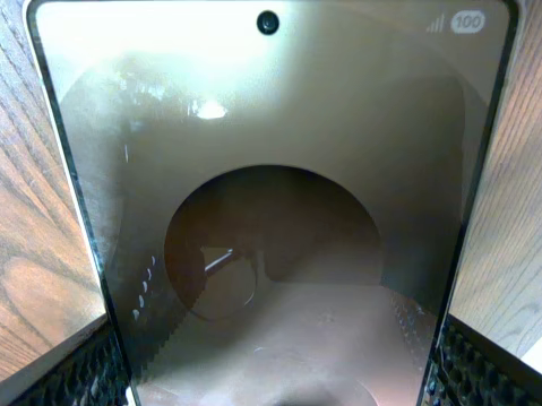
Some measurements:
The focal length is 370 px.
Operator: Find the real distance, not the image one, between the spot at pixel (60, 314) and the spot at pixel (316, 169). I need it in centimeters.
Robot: roughly 28.7 cm
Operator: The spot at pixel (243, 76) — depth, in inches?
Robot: roughly 2.5 in
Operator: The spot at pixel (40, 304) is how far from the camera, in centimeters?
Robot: roughly 26.9 cm
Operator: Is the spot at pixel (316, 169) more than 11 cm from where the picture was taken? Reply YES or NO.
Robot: NO
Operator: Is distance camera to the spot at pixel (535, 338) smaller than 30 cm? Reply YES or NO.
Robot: NO
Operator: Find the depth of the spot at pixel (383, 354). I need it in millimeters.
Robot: roughly 87 mm
